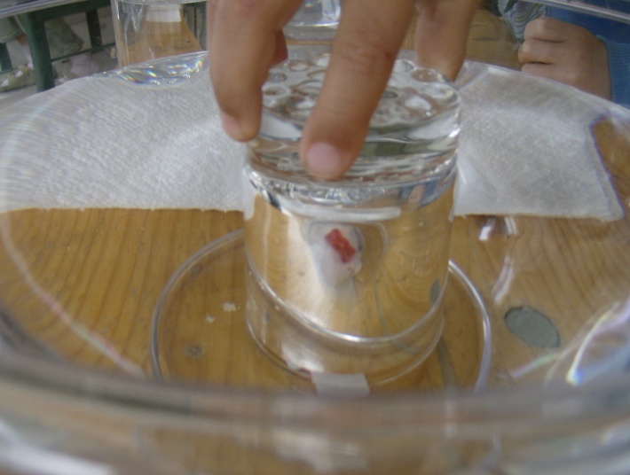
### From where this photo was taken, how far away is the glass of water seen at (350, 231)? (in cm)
Approximately 27.8 cm.

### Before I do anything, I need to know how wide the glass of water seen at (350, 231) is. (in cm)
Around 5.8 cm across.

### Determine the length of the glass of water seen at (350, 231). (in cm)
9.5 cm end to end.

